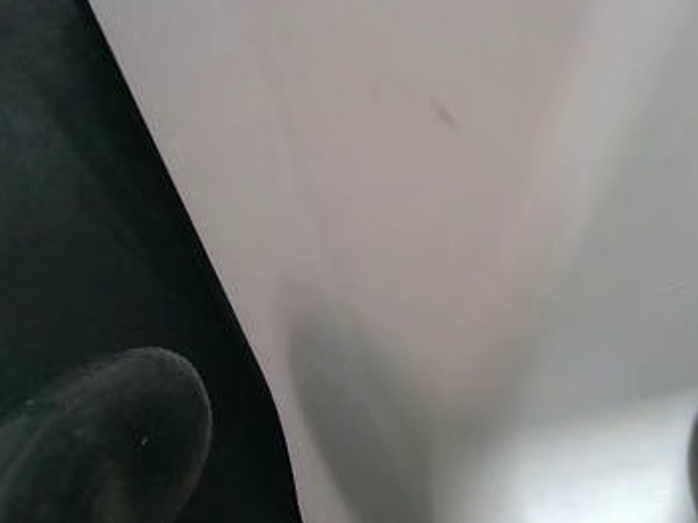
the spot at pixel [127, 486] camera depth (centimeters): 7.5
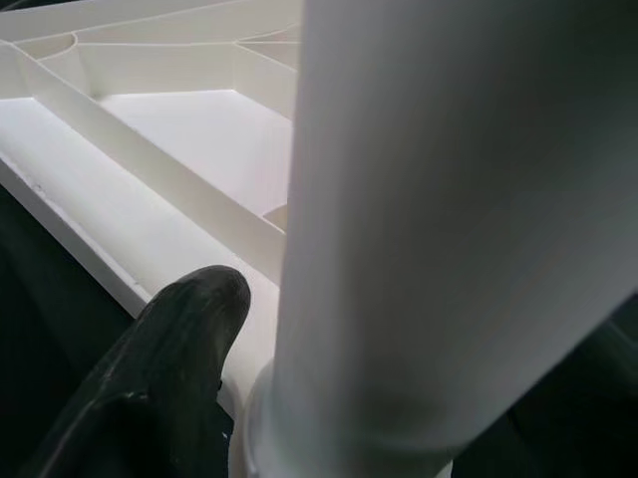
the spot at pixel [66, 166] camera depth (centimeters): 18.8
